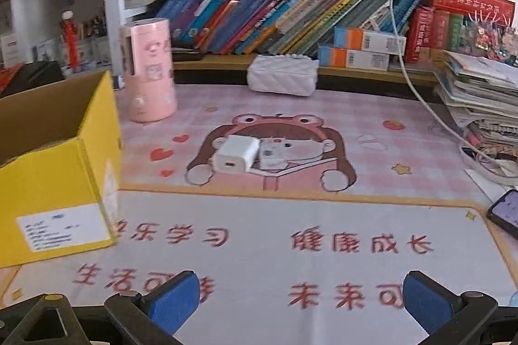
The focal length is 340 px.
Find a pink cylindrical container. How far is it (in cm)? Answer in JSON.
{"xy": [144, 40], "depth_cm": 43.2}
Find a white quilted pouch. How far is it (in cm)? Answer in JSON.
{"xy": [292, 73], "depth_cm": 57.2}
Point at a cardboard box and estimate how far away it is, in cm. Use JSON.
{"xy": [40, 197], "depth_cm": 23.1}
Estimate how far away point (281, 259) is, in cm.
29.6
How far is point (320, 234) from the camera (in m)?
0.323
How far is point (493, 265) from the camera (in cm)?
29.4
